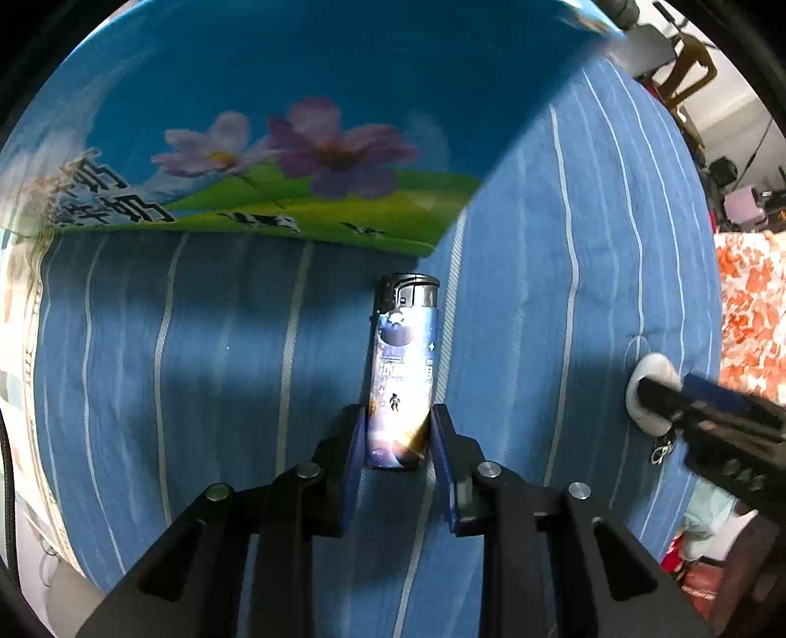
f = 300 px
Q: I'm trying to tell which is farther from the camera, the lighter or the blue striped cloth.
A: blue striped cloth
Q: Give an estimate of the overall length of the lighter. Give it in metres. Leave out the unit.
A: 0.081
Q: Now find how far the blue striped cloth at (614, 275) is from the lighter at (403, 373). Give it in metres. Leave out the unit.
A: 0.160
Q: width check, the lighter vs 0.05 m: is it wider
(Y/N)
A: N
